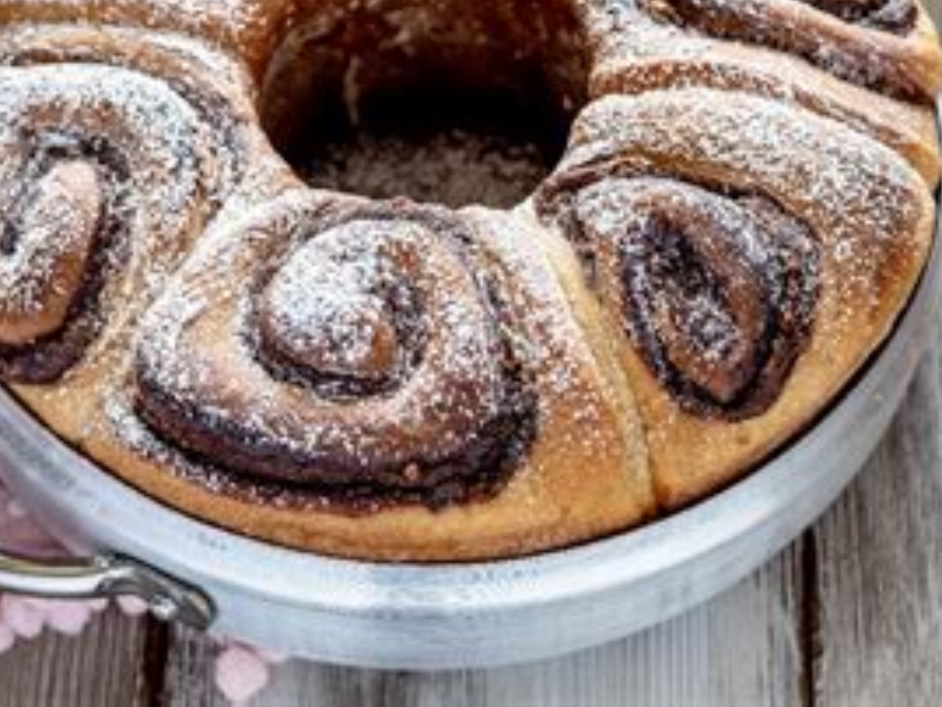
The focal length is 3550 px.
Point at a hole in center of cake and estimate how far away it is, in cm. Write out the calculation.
Position in the image: (428, 89)
Endpoints: (264, 110), (586, 71)
Size in pixels = sqrt((586 - 264)**2 + (110 - 71)**2) = 324 px
Physical size ~ 8.4 cm
Depth = focal length * physical size / size in pixels = 3550 * 8.4 / 324 = 92.0 cm
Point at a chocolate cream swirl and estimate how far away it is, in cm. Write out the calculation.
Position in the image: (341, 355)
Endpoints: (148, 330), (527, 383)
Size in pixels = sqrt((527 - 148)**2 + (383 - 330)**2) = 383 px
Physical size ~ 8.6 cm
Depth = focal length * physical size / size in pixels = 3550 * 8.6 / 383 = 79.7 cm
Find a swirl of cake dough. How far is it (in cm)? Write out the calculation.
Position in the image: (733, 264)
Endpoints: (712, 92), (754, 456)
Size in pixels = sqrt((754 - 712)**2 + (456 - 92)**2) = 366 px
Physical size ~ 8.5 cm
Depth = focal length * physical size / size in pixels = 3550 * 8.5 / 366 = 82.4 cm
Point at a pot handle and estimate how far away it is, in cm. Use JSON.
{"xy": [5, 561], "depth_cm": 81.0}
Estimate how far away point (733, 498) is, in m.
0.811
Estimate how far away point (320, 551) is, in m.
0.793
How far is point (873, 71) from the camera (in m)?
0.859
